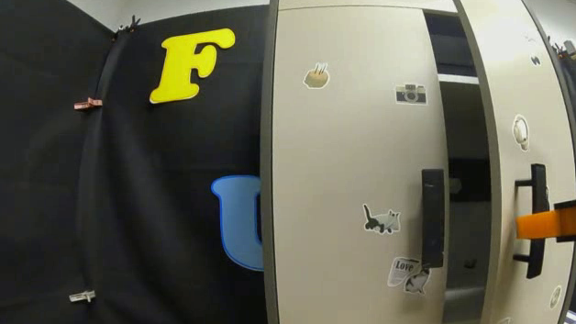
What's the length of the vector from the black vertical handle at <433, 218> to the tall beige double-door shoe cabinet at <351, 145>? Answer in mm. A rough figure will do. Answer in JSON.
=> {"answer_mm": 158}
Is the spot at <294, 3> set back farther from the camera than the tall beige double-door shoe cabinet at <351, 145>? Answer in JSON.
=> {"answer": true}
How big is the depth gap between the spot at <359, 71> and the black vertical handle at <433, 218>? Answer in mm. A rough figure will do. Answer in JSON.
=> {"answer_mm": 86}
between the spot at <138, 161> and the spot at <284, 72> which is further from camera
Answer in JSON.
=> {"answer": "spot at <138, 161>"}
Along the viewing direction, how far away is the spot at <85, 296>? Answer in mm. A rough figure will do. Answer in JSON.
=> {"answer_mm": 688}
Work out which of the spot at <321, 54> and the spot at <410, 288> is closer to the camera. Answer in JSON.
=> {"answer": "spot at <410, 288>"}
